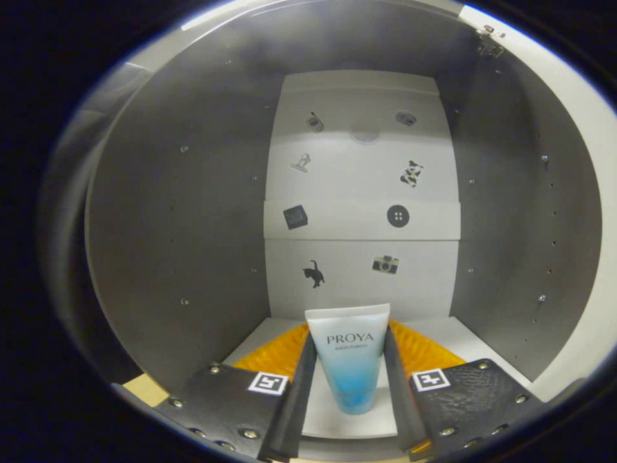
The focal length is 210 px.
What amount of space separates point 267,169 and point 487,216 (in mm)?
371

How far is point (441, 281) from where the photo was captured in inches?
11.95

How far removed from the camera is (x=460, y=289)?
0.276 metres

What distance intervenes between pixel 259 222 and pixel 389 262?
23.1 cm

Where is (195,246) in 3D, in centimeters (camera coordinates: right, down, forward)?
(-11.9, 1.6, 19.7)

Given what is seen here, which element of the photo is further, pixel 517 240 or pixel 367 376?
pixel 517 240

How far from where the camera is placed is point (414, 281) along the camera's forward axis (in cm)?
31.4

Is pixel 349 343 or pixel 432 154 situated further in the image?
pixel 432 154

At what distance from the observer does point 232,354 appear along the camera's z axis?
8.56 inches

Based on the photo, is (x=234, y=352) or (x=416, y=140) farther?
(x=416, y=140)

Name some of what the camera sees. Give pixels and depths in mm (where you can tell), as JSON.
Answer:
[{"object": "black cat", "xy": [314, 274], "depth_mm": 347}, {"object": "white open door", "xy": [609, 211]}, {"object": "white back panel", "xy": [362, 186], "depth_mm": 336}, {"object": "dark square", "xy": [296, 217], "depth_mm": 355}, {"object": "cabinet floor", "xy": [346, 421]}, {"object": "round button", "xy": [398, 216], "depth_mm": 322}]

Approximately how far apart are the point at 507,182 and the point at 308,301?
367mm

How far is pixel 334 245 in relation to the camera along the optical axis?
0.342 meters

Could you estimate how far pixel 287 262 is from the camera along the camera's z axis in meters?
0.357

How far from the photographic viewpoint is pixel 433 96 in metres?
0.308

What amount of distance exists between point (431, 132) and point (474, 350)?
1.414 ft

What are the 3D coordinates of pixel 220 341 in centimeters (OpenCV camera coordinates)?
(-11.5, 14.6, 20.6)

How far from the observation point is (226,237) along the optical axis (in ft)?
0.842
